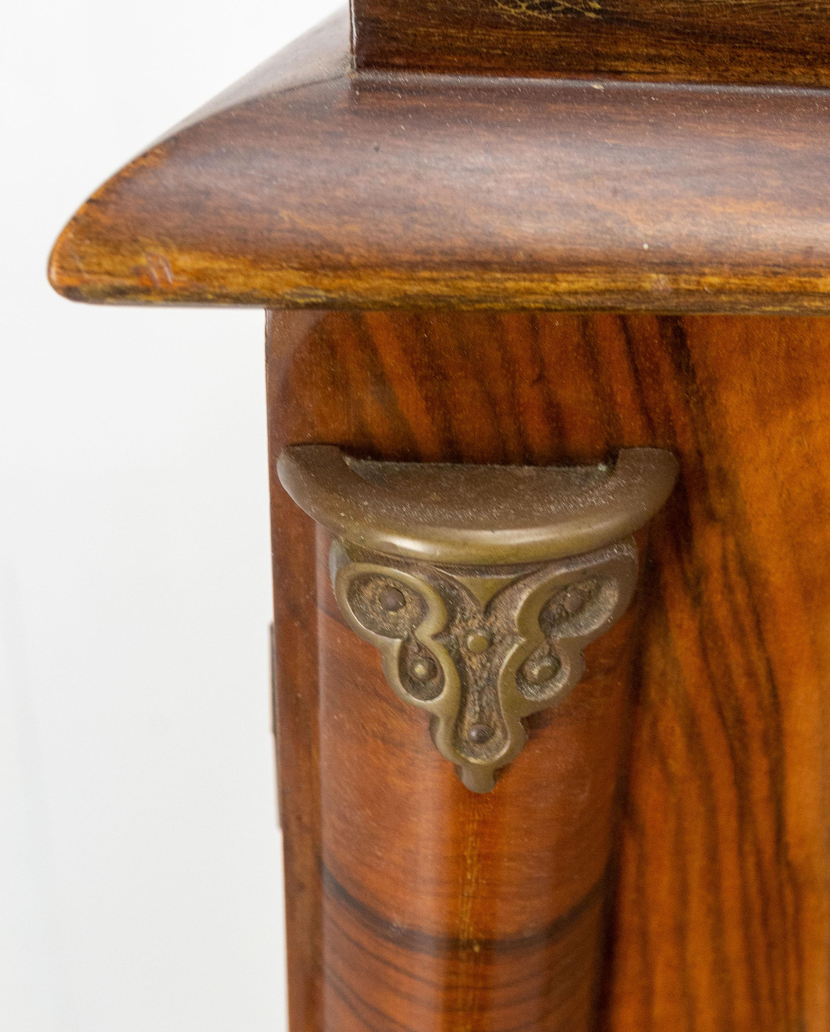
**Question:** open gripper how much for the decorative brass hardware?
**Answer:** Roughly 1.5 in.

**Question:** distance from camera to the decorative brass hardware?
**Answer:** Roughly 7.9 in.

